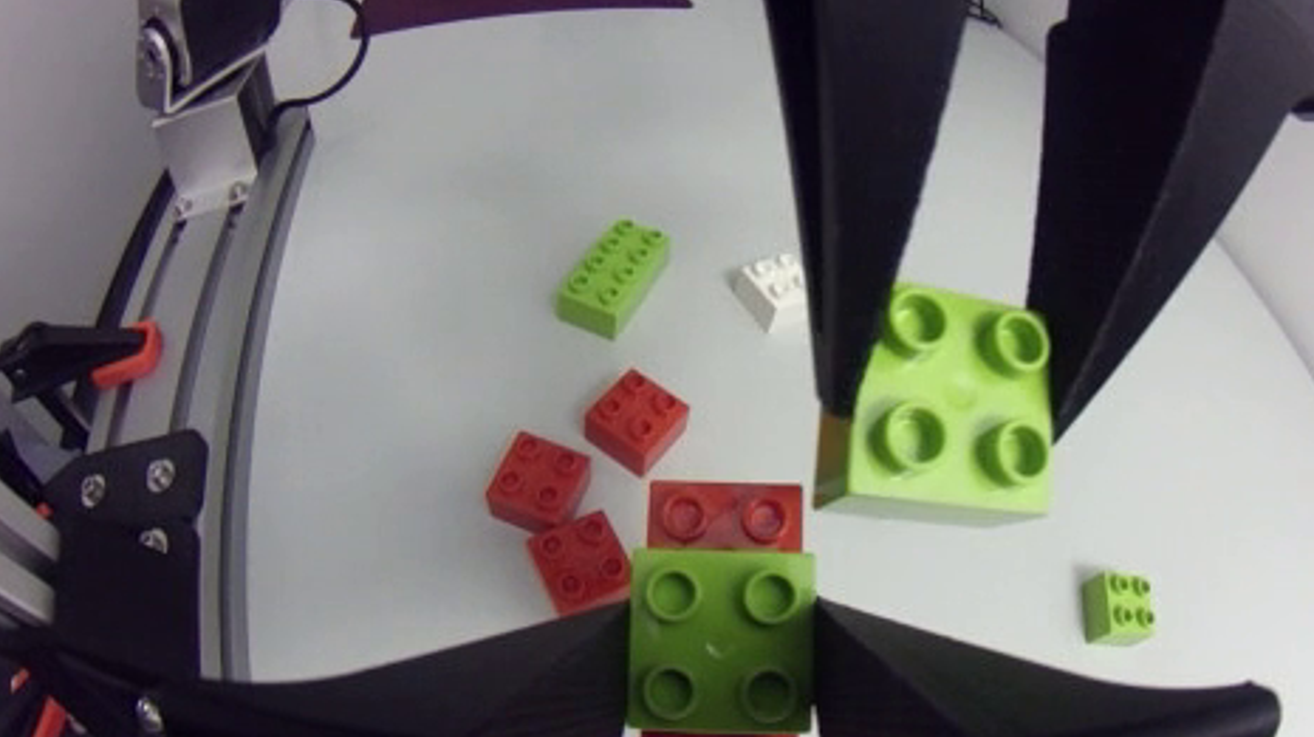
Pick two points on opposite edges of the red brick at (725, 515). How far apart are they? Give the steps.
Physical size ~ 3.1 cm
Endpoints: (647, 513), (800, 518)
Size in pixels = sqrt((800 - 647)**2 + (518 - 513)**2) = 153 px
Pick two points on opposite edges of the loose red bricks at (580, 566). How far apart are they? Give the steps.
Physical size ~ 3.1 cm
Endpoints: (544, 581), (622, 549)
Size in pixels = sqrt((622 - 544)**2 + (581 - 549)**2) = 84 px
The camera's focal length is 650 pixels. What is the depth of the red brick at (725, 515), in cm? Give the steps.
Depth = focal length * physical size / size in pixels = 650 * 3.1 / 153 = 13.2 cm
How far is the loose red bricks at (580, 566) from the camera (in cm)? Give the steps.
Depth = focal length * physical size / size in pixels = 650 * 3.1 / 84 = 24.0 cm
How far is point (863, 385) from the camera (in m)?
0.08
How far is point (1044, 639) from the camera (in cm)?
26.0
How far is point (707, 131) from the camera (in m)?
0.41
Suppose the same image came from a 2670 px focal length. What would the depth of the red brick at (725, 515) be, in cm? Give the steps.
Depth = focal length * physical size / size in pixels = 2670 * 3.1 / 153 = 54.1 cm
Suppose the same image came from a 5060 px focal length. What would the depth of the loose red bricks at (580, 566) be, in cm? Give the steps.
Depth = focal length * physical size / size in pixels = 5060 * 3.1 / 84 = 186.7 cm
